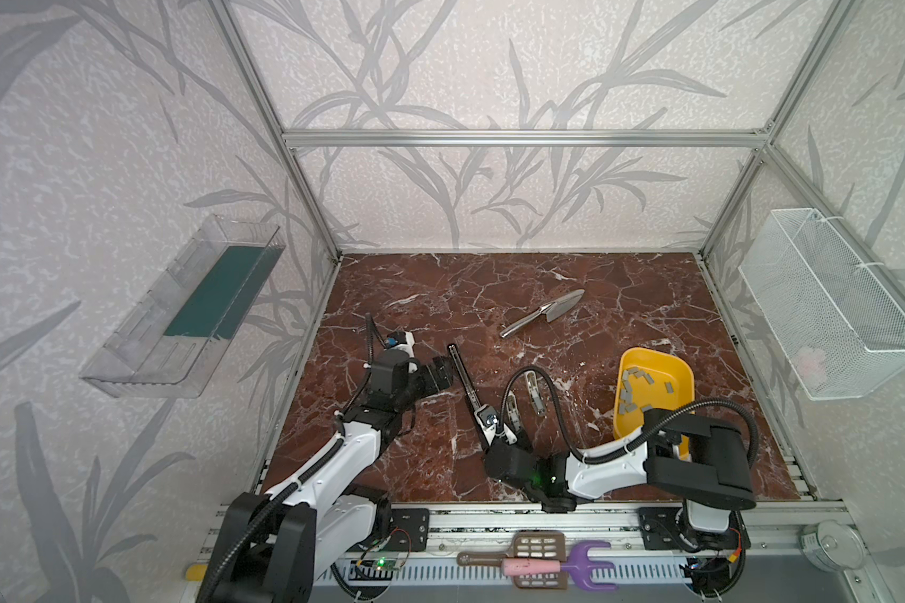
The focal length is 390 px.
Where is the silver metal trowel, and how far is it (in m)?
(553, 309), 1.081 m
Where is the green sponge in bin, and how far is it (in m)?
(226, 300), 0.642 m
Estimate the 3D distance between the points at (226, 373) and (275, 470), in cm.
23.2
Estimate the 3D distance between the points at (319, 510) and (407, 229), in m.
0.88
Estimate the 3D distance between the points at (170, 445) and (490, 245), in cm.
89.2
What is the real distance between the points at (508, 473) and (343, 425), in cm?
27.0
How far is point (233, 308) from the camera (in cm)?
63.6
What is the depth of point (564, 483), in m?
0.61
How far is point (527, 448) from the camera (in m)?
0.79
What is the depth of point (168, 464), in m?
0.67
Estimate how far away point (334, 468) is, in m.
0.51
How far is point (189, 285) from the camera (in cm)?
70.7
